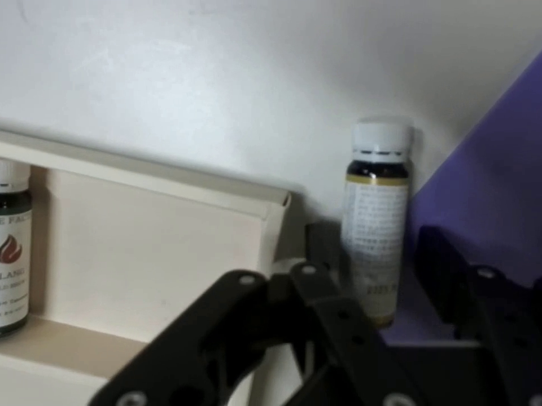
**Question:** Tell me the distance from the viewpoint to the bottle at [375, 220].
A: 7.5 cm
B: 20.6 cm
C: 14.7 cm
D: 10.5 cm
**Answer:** C

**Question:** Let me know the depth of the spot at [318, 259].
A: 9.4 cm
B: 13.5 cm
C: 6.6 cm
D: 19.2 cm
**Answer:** B

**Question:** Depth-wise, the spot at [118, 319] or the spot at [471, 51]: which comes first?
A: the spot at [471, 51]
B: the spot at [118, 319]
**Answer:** A

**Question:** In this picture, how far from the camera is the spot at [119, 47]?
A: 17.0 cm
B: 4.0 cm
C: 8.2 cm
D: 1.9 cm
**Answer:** A

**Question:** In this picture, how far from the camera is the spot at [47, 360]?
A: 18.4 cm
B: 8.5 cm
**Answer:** A

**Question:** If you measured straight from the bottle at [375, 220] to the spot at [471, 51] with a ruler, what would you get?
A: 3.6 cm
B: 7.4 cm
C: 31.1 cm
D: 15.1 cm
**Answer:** B

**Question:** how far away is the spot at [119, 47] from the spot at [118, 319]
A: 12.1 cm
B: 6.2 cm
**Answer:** A

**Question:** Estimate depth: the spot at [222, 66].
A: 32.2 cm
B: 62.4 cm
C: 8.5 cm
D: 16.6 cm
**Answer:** D

